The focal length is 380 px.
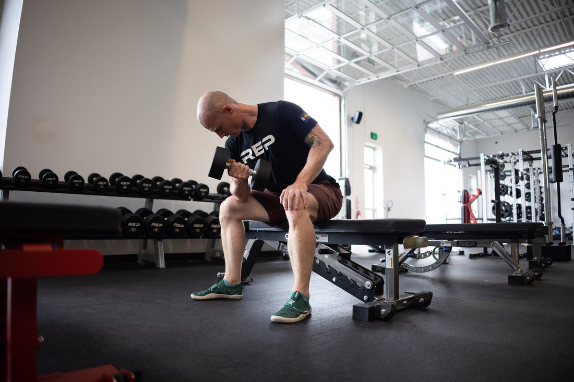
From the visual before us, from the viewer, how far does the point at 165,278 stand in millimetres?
2760

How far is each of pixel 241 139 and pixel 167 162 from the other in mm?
2517

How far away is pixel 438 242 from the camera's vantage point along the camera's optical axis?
2844mm

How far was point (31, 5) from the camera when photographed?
3340 mm

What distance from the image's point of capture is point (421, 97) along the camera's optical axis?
10266 mm

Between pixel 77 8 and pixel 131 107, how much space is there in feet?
3.32

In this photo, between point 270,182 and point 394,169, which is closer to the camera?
point 270,182

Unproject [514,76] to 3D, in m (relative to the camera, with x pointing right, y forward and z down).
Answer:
(5.29, 8.81, -2.65)

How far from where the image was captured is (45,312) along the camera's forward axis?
1555mm

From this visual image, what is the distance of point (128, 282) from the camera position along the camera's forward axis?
8.36 ft

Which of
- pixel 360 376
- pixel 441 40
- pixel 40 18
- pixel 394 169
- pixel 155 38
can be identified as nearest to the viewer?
pixel 360 376

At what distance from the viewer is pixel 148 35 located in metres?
4.08

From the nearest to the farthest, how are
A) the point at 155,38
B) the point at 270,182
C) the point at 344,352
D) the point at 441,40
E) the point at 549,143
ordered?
the point at 344,352 → the point at 270,182 → the point at 155,38 → the point at 441,40 → the point at 549,143

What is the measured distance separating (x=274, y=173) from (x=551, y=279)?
7.87 ft

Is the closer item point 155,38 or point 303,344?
point 303,344

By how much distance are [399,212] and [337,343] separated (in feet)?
26.8

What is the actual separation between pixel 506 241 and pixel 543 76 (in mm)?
7841

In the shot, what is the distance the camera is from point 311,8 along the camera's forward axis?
5.69 metres

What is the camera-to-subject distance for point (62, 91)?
3.50 m

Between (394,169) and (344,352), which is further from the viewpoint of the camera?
(394,169)

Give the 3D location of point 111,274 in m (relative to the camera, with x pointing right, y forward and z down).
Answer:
(-1.36, 2.94, 0.65)

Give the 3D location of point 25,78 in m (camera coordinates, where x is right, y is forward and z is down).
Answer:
(-2.27, 3.30, -0.98)

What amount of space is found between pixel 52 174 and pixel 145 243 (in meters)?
1.12
